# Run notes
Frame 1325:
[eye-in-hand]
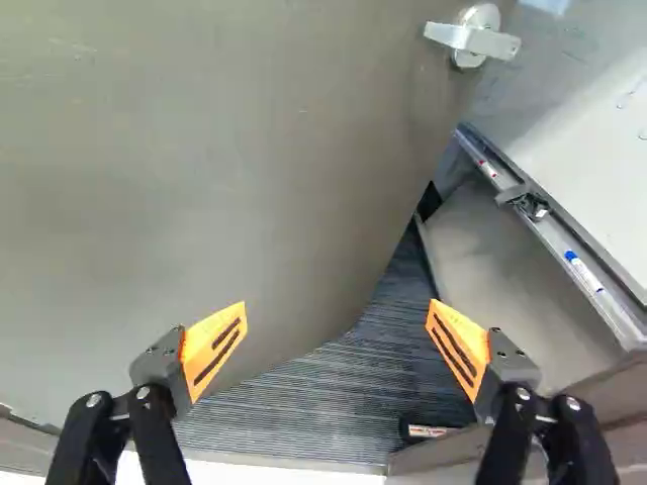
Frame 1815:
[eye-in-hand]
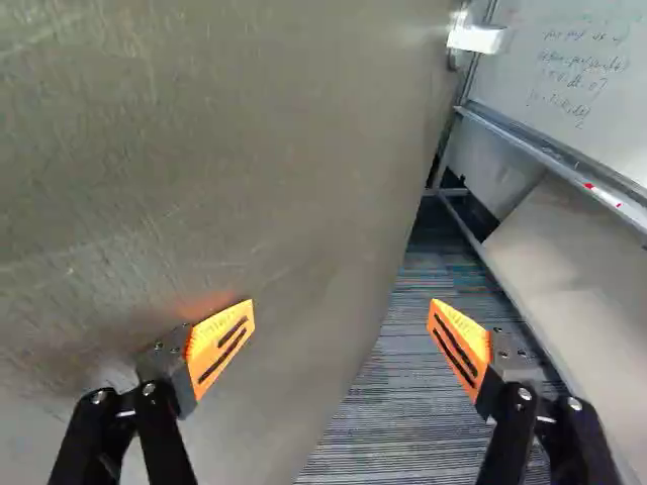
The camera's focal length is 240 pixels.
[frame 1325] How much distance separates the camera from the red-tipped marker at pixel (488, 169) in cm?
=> The estimated depth of the red-tipped marker at pixel (488, 169) from the camera is 91.6 centimetres.
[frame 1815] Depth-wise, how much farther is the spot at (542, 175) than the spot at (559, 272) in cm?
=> The spot at (542, 175) is more remote from the camera than the spot at (559, 272) by 23.5 centimetres.
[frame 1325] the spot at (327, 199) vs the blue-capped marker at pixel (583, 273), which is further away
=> From the camera's viewpoint, the farther of the spot at (327, 199) and the blue-capped marker at pixel (583, 273) is the blue-capped marker at pixel (583, 273).
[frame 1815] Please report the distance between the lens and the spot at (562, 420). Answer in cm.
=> The camera's distance to the spot at (562, 420) comes out to 9.4 centimetres.
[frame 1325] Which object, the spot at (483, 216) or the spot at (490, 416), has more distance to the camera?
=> Out of the spot at (483, 216) and the spot at (490, 416), the one further from the camera is the spot at (483, 216).
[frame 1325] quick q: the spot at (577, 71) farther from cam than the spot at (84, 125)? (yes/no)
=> yes
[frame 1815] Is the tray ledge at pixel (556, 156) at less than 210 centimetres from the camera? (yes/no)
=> yes
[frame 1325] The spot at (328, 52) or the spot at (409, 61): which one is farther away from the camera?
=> From the camera's viewpoint, the farther of the spot at (328, 52) and the spot at (409, 61) is the spot at (409, 61).
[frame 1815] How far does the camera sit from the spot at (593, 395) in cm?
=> Measured from the camera, the spot at (593, 395) is 82.8 centimetres away.
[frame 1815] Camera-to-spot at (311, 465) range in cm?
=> The distance from the camera to the spot at (311, 465) is 74.5 centimetres.
